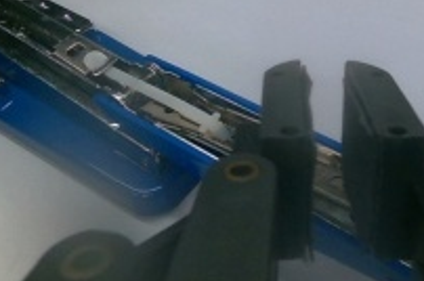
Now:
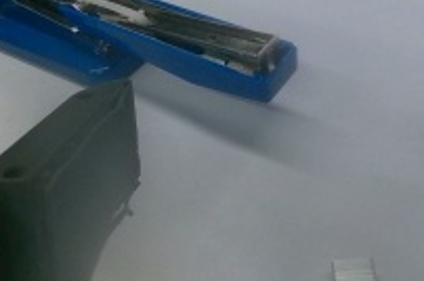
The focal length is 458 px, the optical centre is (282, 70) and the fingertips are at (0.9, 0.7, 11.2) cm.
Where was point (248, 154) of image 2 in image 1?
out of view
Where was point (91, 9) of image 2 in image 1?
[141, 103]
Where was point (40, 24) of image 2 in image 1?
[60, 104]
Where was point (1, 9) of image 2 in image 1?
[8, 75]
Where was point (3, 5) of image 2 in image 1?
[10, 69]
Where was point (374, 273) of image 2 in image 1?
out of view
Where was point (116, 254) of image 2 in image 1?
out of view
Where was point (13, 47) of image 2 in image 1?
[26, 136]
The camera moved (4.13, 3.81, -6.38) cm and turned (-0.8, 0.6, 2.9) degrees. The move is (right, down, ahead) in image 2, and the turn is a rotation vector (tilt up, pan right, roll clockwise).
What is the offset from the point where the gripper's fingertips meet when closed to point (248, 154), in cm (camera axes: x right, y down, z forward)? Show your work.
Same point in image 1: out of view, so can't triangulate
Depth by eye ≈ 18.1 cm
Right of the camera = (x − centre x) × depth ÷ focal length = (248 − 282) × 18.1 ÷ 458 = -1.3 cm
Down from the camera = (y − centre y) × depth ÷ focal length = (154 − 70) × 18.1 ÷ 458 = 3.3 cm
From the fingertips = (right, down, depth) − fingertips = (-1.3, 3.3, 18.1) − (0.9, 0.7, 11.2) = (-2.2, 2.6, 6.9) cm
Between the fingers? no
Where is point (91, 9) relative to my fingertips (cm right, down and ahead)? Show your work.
Same point in image 1: (141, 103)
Lens distortion: small
With the camera's turn undone = (141, 103) rotated by (0.8, -0.6, -2.9) degrees = (138, 104)
Parallax in y = 104 − 9 = 95 px
Pixels from centre = 104 − 70 = 34 px
Depth = (focal length × move down − pixels from centre × move ahead) ÷ parallax = (458 × 3.81 − 34 × (-6.38)) ÷ 95 = (1744.98 − (-216.92)) ÷ 95 = 1961.9 ÷ 95 = 20.7 cm
Right of the camera = (x − centre x) × depth ÷ focal length = (91 − 282) × 20.7 ÷ 458 = -8.6 cm
Down from the camera = (y − centre y) × depth ÷ focal length = (9 − 70) × 20.7 ÷ 458 = -2.8 cm
From the fingertips = (right, down, depth) − fingertips = (-8.6, -2.8, 20.7) − (0.9, 0.7, 11.2) = (-9.5, -3.5, 9.5) cm
Between the fingers? no
